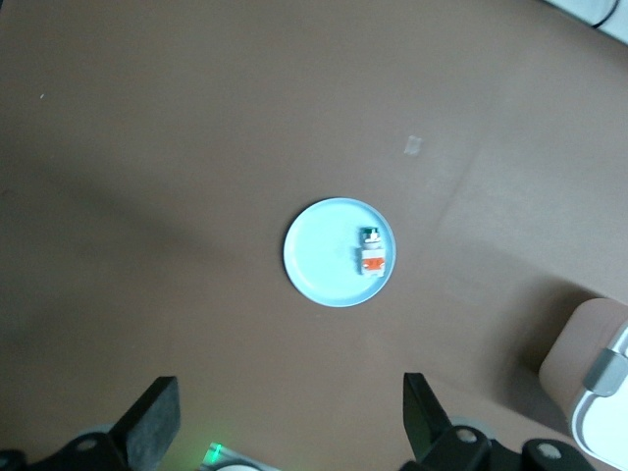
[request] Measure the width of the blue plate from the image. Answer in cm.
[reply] 19 centimetres
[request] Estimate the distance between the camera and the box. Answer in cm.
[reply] 52 centimetres
